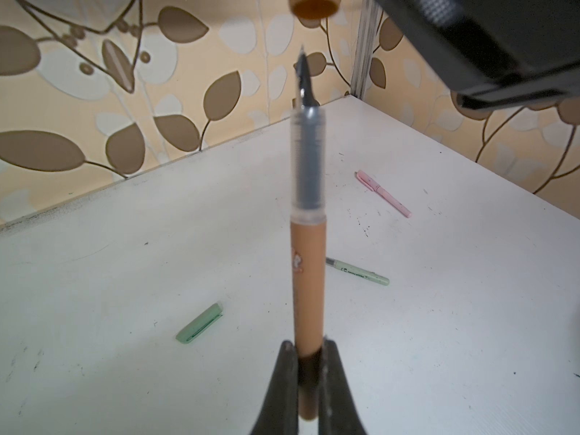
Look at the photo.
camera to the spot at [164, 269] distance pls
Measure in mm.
about 382 mm

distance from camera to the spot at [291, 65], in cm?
about 61.2 cm

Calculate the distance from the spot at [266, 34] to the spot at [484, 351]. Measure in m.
about 0.658 m

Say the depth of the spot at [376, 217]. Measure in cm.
about 42.7 cm

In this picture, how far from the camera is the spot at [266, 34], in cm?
about 53.8 cm

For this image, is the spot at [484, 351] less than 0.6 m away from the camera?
yep

